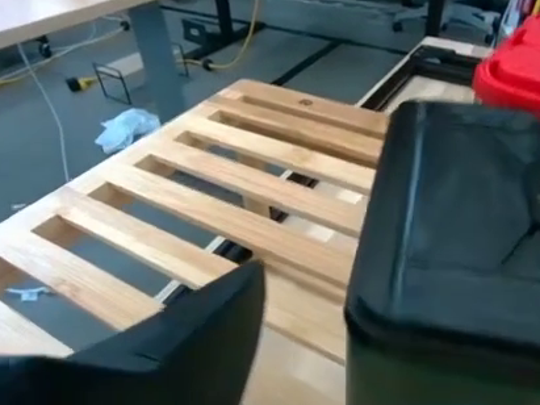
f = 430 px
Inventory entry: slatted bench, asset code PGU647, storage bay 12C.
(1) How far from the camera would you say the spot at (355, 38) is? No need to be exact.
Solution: 2.7m
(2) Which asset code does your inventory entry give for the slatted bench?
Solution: PGU647
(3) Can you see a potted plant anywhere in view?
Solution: No, there is no potted plant in view.
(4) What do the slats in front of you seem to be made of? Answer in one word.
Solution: Wood
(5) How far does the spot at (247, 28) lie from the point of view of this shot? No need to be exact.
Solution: 2.8m
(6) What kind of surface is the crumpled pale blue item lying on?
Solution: A grey floor
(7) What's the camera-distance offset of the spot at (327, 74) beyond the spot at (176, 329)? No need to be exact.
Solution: 2.2m
